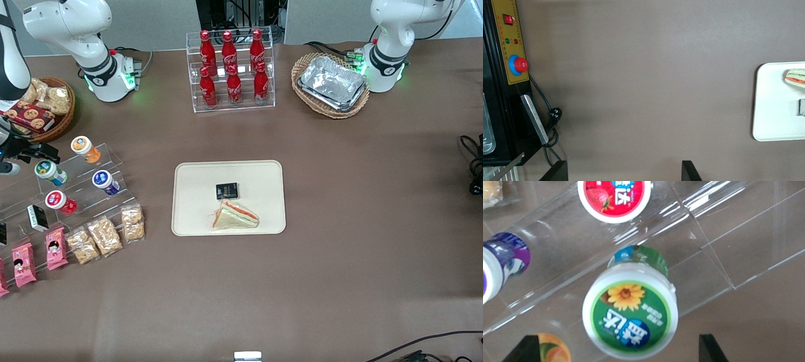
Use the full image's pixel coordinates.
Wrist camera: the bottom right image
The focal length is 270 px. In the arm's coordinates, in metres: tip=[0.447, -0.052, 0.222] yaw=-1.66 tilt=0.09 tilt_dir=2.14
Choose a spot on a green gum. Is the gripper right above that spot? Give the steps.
Green gum: at (630, 310)
Where the gripper would land: (622, 336)
Error right in the picture ~ 0.005 m
Error up in the picture ~ 0.015 m
Picture right, in the arm's axes = (cos(yaw), sin(yaw)) = (cos(-1.66), sin(-1.66)) = (-0.089, -0.996)
Picture up, in the arm's axes = (-sin(yaw), cos(yaw)) = (0.996, -0.089)
Move = error right * picture right + error up * picture up = 0.005 * (-0.089, -0.996) + 0.015 * (0.996, -0.089) = (0.014, -0.006) m
Target = tip + move = (0.447, -0.052) + (0.014, -0.006) = (0.461, -0.058) m
Length of the move = sqrt(0.014**2 + (-0.006)**2) = 0.015 m
Lined up (within 0.02 m)? 0.015 < 0.02, so yes
